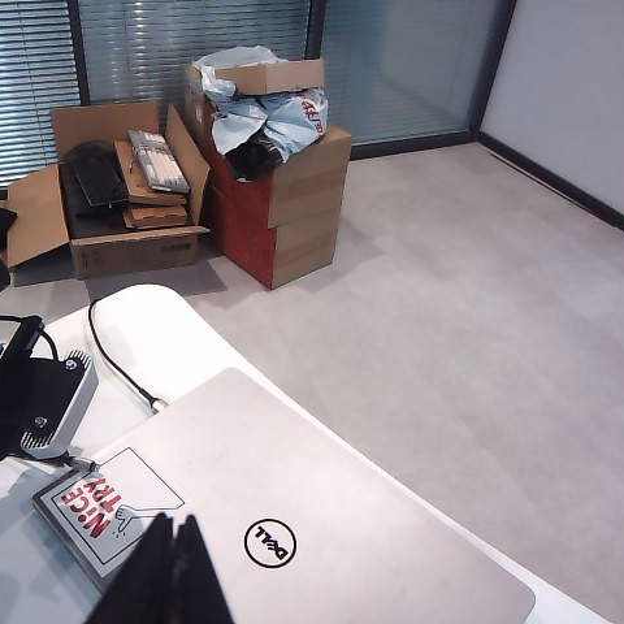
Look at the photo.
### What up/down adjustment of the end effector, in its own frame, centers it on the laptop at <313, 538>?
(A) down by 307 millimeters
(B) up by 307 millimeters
A

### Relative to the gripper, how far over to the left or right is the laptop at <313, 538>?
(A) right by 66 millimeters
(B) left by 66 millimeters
A

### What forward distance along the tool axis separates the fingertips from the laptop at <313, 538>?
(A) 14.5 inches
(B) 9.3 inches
B

